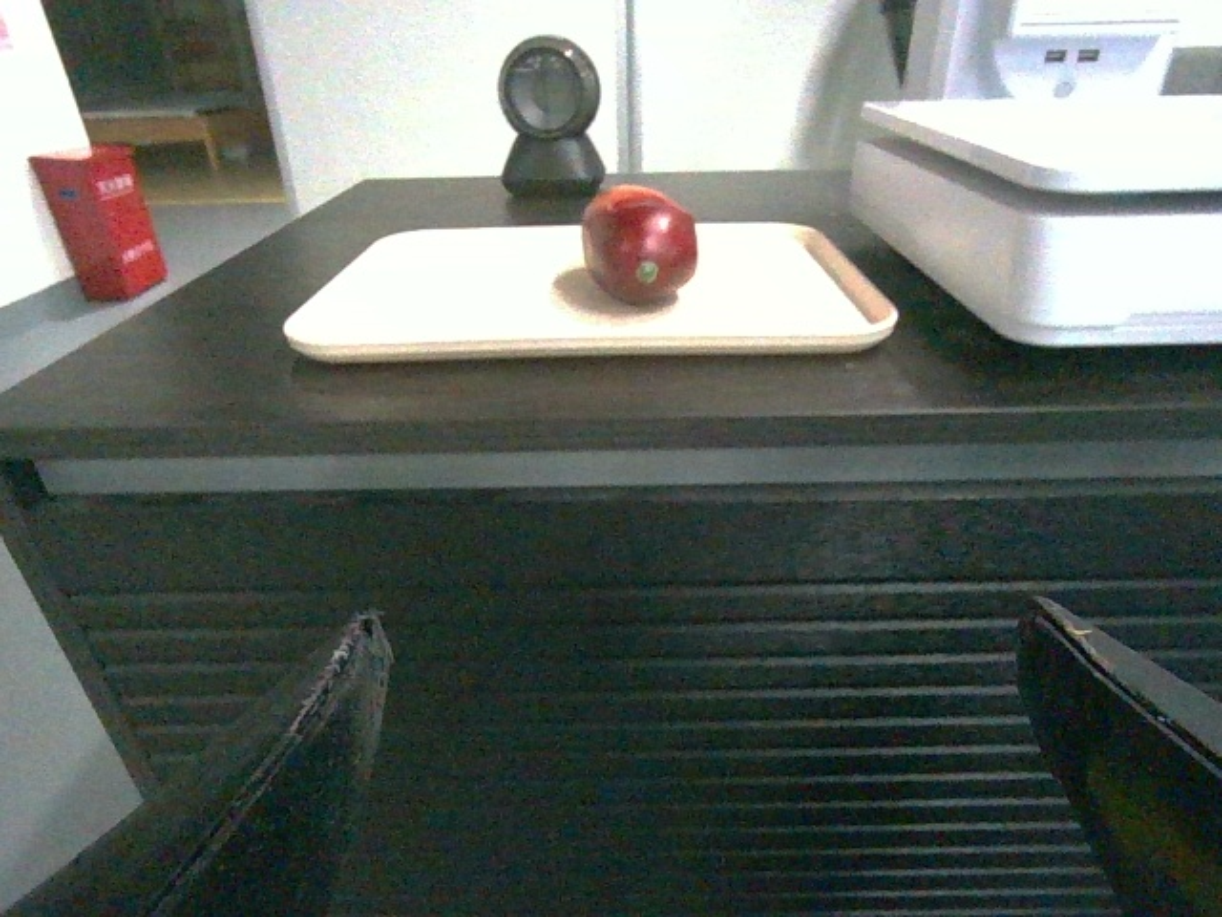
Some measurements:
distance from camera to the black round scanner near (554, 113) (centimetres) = 71.3
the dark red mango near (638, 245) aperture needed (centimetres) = 6.3
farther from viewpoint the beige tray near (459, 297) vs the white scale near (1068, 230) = beige tray
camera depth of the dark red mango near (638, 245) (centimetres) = 39.8
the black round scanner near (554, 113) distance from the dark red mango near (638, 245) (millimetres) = 390
